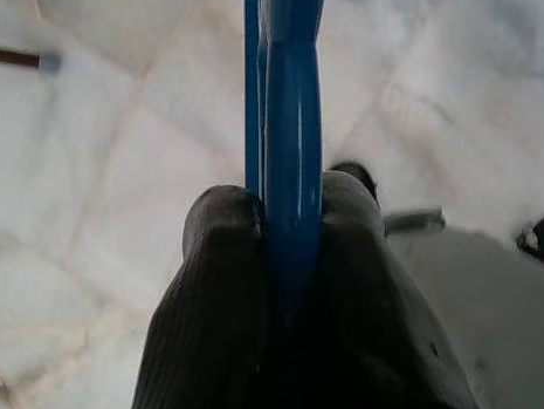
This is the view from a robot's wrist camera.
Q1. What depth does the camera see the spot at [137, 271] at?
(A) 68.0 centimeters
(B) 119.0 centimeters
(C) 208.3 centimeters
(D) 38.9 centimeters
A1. A

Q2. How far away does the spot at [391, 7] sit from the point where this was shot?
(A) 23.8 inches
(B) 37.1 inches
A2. A

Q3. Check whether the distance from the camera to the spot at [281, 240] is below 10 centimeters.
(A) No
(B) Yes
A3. B

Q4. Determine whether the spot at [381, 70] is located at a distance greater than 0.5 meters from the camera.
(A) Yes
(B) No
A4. A

